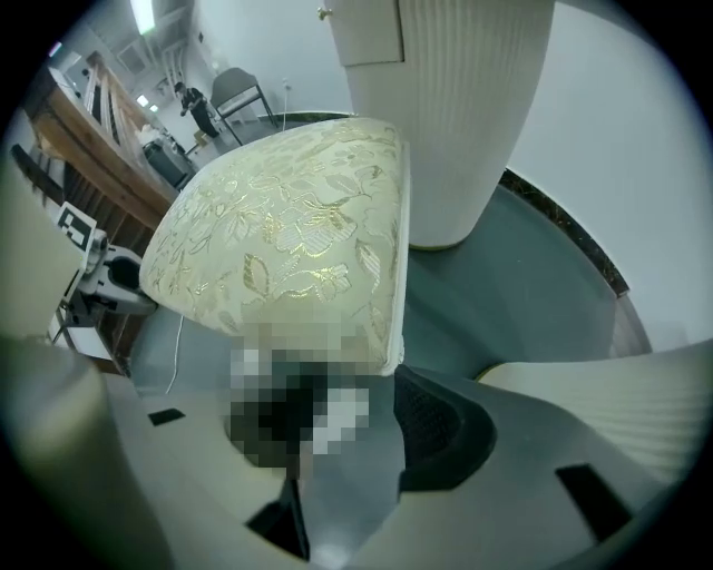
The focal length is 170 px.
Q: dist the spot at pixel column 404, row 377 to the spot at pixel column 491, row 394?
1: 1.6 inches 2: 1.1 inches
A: 1
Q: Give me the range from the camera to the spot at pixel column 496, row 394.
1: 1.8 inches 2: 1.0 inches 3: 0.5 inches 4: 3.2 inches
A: 1
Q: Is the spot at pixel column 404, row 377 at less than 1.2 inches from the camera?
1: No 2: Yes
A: 1
